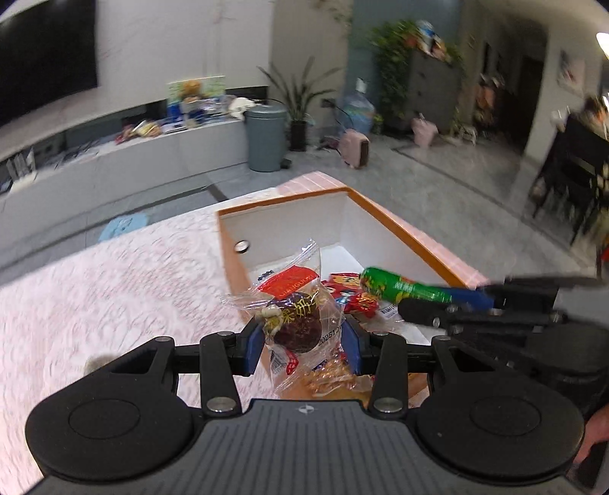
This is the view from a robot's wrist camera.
**I want to know how far the pink-covered desk located at [113, 289] is from the camera. Use m.**
Approximately 0.39 m.

**Can you tell if point [303, 100] is closer to the camera than the orange-rimmed box located at [397, 229]? (yes/no)**
No.

**In terms of distance to the camera, which is greater: point [253, 239] or point [186, 205]?**
Point [186, 205].

**If I drew a straight line from the pink-covered desk located at [113, 289] to the orange-rimmed box located at [397, 229], how long would it be? Use m.**
Approximately 0.45 m.

**checking depth order, point [347, 239] or point [391, 59] nearer the camera?**
Point [347, 239].

**Camera-to-point [453, 34] range? Use m.**
Approximately 2.50 m.

